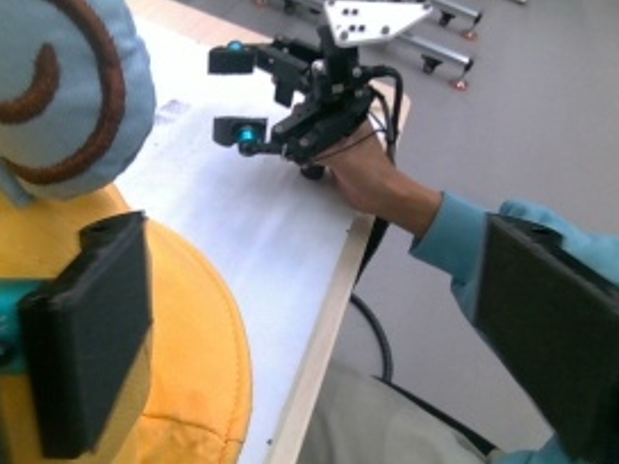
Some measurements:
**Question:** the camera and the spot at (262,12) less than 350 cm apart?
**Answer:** yes

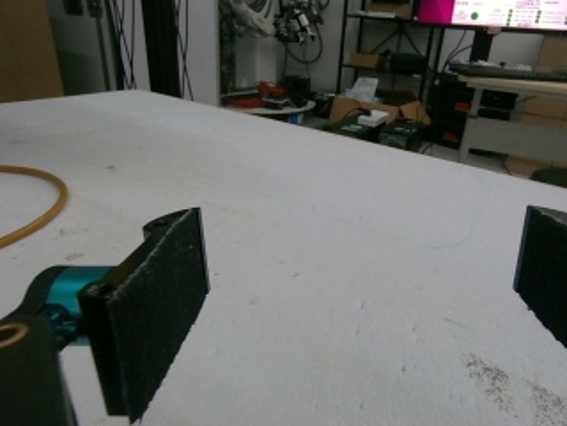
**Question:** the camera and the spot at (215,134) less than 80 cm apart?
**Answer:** yes

